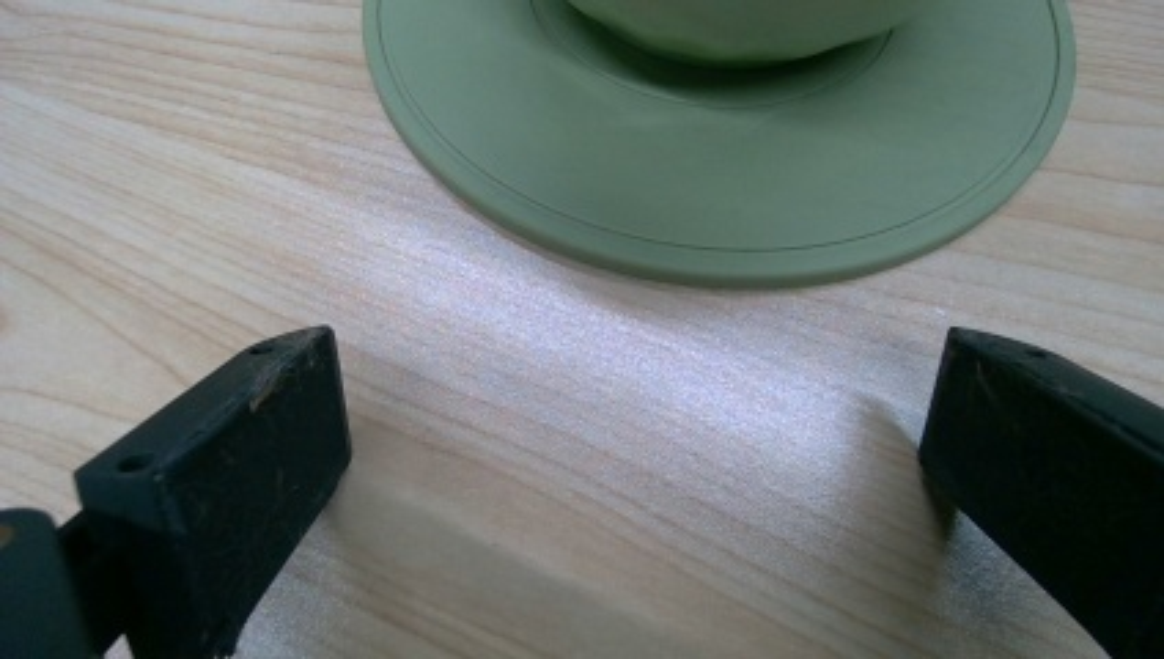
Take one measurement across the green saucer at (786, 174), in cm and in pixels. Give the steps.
Real span ≈ 12.9 cm
Edge pixels: (410, 142), (1050, 142)
Span in pixels = 1050 − 410 = 640 px
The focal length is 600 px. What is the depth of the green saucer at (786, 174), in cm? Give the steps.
Depth = focal length × real span / span in pixels = 600 × 12.9 / 640 = 12.1 cm
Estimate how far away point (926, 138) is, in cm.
11.8
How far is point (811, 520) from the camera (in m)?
0.091
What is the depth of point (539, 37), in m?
0.130
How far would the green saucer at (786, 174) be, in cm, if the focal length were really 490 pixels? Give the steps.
Depth = focal length × real span / span in pixels = 490 × 12.9 / 640 = 9.9 cm
